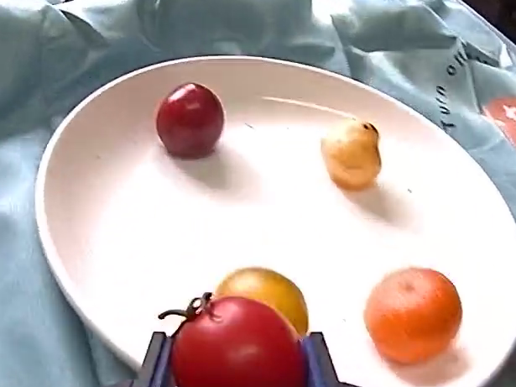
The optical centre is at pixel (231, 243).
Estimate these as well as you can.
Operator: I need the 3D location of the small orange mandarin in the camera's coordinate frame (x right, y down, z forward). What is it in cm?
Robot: [7.5, 4.3, 20.5]
